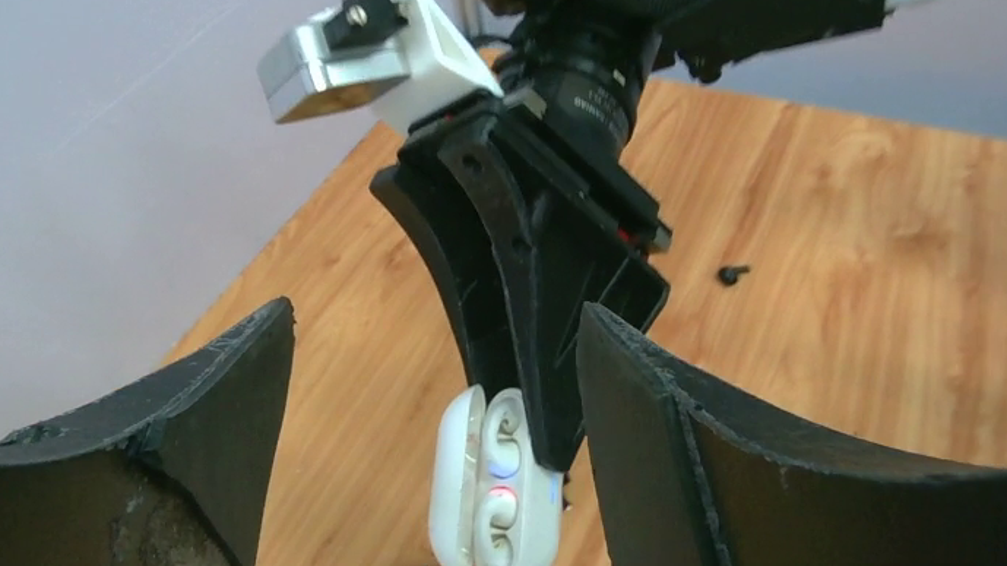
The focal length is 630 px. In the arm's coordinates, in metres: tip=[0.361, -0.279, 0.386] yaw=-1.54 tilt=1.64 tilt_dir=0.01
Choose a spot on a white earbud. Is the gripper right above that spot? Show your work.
White earbud: at (496, 512)
Going straight down, the gripper lands at: (495, 478)
Error right in the image ≈ 0.000 m
Error up in the image ≈ -0.011 m
Image right, in the arm's axes = (cos(yaw), sin(yaw)) = (cos(-1.54), sin(-1.54)) = (0.031, -1.000)
Image up, in the arm's axes = (-sin(yaw), cos(yaw)) = (1.000, 0.031)
Move = error right * image right + error up * image up = 0.000 * (0.031, -1.000) + (-0.011) * (1.000, 0.031) = (-0.011, 0.000) m
New position = tip + move = (0.361, -0.279) + (-0.011, 0.000) = (0.350, -0.279) m
Distance to move = sqrt((-0.011)^2 + 0.000^2) = 0.011 m
Lined up (within 0.02 m)? 0.011 < 0.02, so yes
